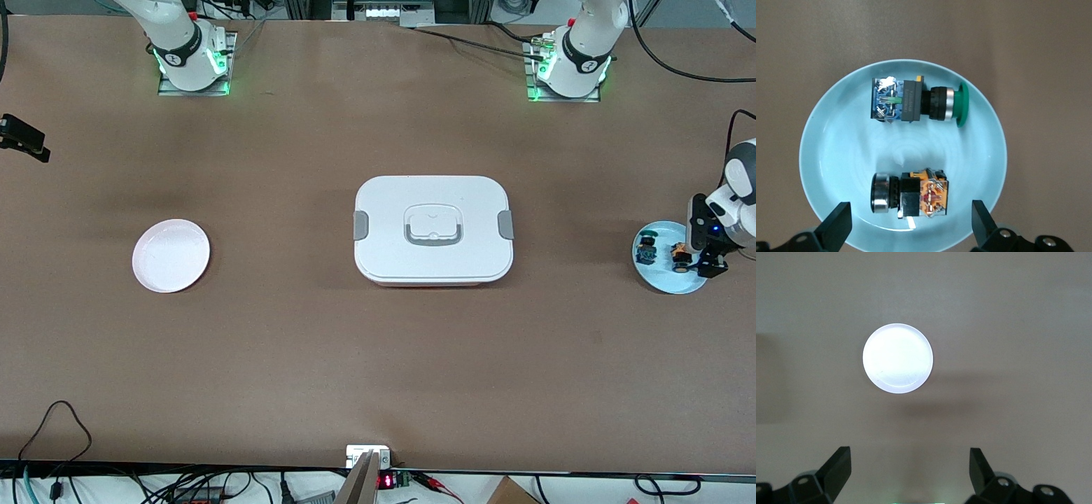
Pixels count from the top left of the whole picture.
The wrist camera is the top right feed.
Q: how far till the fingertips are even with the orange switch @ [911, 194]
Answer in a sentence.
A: Ignoring sideways offset, the orange switch @ [911, 194] is ahead of the fingertips along the approach axis by 11 mm.
